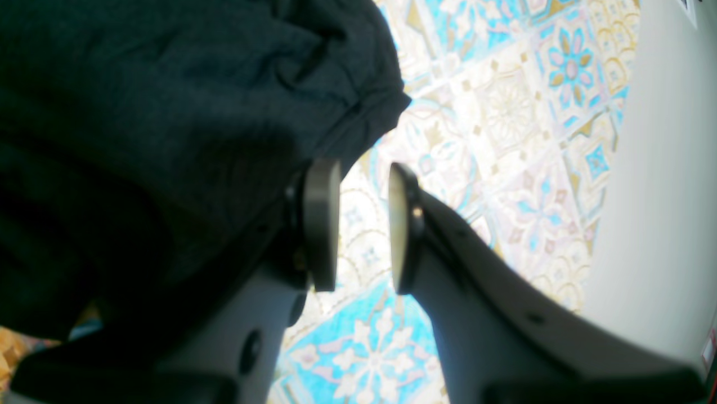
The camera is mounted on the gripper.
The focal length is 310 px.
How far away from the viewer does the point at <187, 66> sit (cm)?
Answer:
13.6 cm.
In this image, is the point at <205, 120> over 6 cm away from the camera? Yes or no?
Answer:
Yes.
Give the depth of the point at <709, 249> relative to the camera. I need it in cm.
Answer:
42.4 cm.
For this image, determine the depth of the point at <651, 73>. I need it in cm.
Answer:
33.5 cm.
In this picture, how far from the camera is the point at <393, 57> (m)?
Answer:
0.173 m.
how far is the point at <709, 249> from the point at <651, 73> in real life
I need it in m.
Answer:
0.282 m.
